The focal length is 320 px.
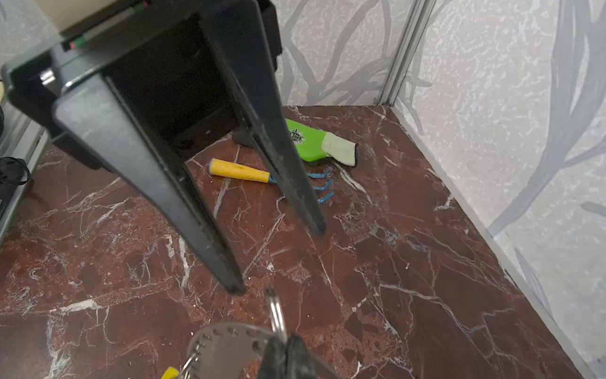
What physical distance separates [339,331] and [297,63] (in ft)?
1.767

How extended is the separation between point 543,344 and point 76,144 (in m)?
0.556

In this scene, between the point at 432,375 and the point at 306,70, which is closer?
the point at 432,375

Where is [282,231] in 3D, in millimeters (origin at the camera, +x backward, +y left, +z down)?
(-484, 33, 59)

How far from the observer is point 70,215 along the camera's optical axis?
433 millimetres

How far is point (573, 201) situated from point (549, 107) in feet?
0.422

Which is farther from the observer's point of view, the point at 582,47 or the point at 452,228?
the point at 452,228

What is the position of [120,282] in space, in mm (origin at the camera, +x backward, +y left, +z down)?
(-388, 230, 108)

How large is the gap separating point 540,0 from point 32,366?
0.776 meters

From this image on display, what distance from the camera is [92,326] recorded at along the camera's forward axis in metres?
0.352

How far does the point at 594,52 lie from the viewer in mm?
421

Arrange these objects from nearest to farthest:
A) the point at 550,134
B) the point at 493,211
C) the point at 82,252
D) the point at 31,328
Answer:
the point at 31,328, the point at 82,252, the point at 550,134, the point at 493,211

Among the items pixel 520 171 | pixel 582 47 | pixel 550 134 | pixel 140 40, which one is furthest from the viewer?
pixel 520 171

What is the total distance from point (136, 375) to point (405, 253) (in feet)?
1.253

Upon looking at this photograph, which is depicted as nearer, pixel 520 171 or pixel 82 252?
pixel 82 252

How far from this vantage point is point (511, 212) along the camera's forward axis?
0.547 meters

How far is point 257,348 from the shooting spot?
24.7 centimetres

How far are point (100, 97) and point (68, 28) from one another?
3.4cm

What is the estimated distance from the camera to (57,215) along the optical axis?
430mm

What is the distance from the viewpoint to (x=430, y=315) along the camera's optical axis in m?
0.442

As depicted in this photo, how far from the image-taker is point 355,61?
0.746 meters

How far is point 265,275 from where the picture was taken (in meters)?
0.433

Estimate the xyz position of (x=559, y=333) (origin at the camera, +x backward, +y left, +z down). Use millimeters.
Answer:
(-481, -356, 187)
